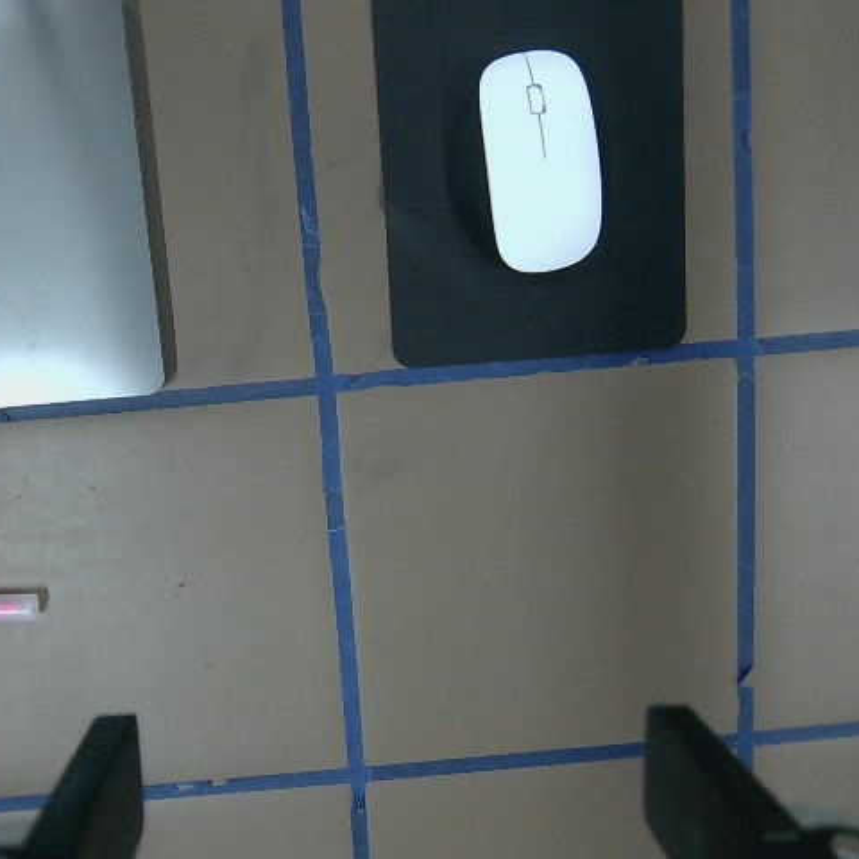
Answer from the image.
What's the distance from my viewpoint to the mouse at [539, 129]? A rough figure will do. It's about 43 cm away.
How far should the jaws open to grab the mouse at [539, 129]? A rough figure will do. It's about 6 cm across.
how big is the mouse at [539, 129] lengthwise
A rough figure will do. Around 11 cm, longest side.
